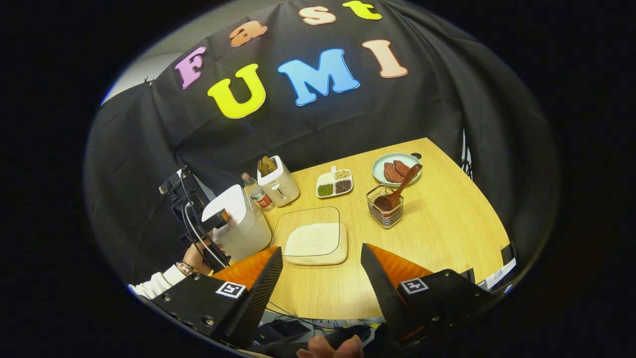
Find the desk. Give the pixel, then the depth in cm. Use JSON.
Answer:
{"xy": [447, 233], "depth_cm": 30.7}

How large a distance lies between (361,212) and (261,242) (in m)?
0.368

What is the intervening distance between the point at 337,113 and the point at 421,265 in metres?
0.798

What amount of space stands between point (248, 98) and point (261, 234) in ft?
2.417

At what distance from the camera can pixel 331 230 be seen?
477 mm

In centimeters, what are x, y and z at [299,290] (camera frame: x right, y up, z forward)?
(-5.5, -35.6, 35.5)

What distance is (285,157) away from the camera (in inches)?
36.06

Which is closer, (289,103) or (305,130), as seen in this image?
(289,103)

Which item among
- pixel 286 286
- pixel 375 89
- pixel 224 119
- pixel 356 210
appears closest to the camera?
pixel 286 286

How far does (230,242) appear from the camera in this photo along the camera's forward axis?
41.6cm

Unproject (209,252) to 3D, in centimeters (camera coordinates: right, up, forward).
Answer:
(-26.0, -19.0, 27.5)

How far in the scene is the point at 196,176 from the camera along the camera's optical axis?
2.953 ft

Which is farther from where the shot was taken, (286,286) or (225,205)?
(225,205)

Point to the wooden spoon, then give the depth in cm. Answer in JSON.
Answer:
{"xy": [397, 191], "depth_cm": 37.2}

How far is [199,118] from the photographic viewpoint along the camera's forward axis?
2.225 ft

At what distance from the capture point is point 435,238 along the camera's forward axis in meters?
0.319

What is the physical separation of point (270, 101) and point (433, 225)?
0.907 meters

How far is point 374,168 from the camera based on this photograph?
62.5 centimetres

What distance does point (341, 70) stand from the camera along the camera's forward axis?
578 millimetres
